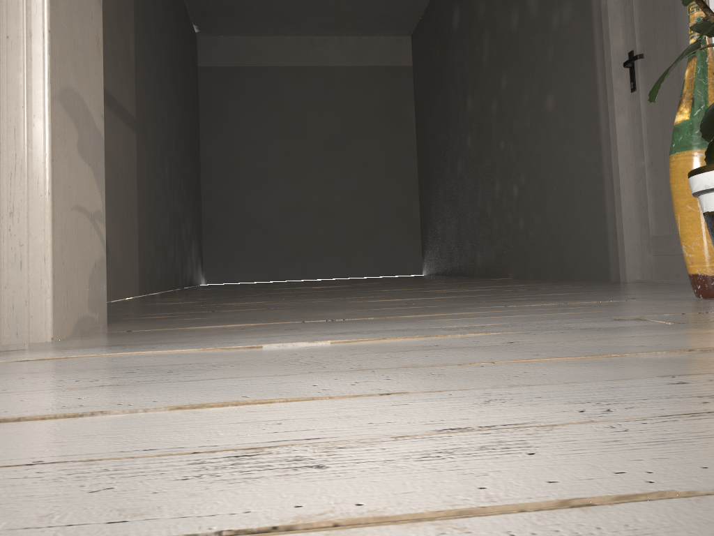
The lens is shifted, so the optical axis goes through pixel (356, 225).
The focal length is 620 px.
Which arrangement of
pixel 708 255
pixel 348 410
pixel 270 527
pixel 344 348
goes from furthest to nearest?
1. pixel 708 255
2. pixel 344 348
3. pixel 348 410
4. pixel 270 527

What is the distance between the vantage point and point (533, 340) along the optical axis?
3.39ft

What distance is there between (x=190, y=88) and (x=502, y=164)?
3720 mm

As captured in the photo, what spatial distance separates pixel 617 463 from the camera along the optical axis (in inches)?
15.9

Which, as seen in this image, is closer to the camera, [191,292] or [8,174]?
[8,174]

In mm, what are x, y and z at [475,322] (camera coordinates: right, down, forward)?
(262, 215, 1370)

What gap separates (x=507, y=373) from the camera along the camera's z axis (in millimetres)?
753

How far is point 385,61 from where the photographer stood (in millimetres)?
7722

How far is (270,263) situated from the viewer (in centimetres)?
738

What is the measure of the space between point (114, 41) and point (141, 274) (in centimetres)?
150

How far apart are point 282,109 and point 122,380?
6.93 meters

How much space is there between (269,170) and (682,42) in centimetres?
532

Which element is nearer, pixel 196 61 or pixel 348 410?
pixel 348 410

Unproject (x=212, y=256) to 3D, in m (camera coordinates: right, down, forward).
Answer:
(-1.71, 0.36, 7.31)

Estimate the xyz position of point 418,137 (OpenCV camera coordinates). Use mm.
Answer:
(752, -1080, 7523)

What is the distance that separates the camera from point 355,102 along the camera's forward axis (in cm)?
764

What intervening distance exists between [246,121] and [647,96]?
5250 mm

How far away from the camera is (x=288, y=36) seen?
7599mm

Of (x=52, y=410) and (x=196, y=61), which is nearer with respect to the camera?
(x=52, y=410)

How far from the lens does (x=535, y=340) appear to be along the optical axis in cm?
103

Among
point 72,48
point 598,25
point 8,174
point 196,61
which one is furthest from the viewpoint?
point 196,61

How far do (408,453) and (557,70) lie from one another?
367cm

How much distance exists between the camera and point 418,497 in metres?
0.36
